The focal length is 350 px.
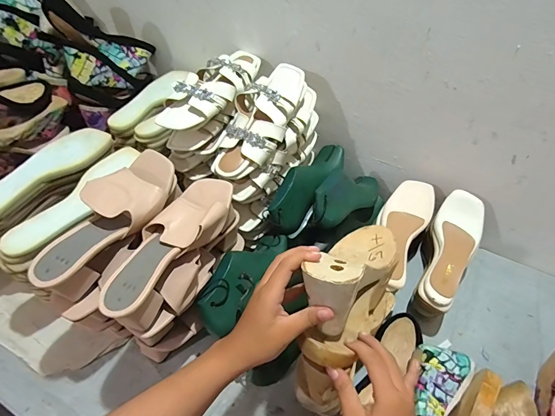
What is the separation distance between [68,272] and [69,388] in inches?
9.91

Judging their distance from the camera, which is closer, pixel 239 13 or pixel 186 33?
pixel 239 13

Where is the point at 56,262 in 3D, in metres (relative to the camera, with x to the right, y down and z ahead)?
(-0.276, 0.068, 0.441)

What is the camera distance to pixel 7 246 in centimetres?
49.8

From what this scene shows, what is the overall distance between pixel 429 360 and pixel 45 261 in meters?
0.555

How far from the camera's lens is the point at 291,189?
0.646 metres

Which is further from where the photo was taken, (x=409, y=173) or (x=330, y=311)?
(x=409, y=173)

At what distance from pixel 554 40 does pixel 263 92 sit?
422 mm

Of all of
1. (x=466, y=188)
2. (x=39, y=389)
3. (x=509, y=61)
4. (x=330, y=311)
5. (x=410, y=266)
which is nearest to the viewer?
(x=330, y=311)

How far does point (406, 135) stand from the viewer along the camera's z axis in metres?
0.669

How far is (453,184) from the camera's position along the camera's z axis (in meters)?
0.666

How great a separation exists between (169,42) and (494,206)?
0.796 m

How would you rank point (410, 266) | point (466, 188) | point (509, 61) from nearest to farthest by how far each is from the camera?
point (509, 61) → point (466, 188) → point (410, 266)

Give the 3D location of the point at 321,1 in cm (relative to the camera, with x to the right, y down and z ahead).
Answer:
(7.3, -34.1, 57.1)

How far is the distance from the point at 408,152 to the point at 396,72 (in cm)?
17.0

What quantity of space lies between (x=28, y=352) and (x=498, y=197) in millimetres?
873

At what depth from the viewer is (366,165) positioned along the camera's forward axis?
0.766 metres

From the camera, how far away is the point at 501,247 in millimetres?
717

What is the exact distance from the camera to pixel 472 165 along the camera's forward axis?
0.624 meters

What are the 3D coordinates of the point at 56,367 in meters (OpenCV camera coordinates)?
(-0.363, 0.262, 0.580)

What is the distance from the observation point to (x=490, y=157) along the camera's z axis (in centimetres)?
59.9

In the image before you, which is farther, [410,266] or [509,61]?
[410,266]

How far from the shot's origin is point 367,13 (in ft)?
1.817
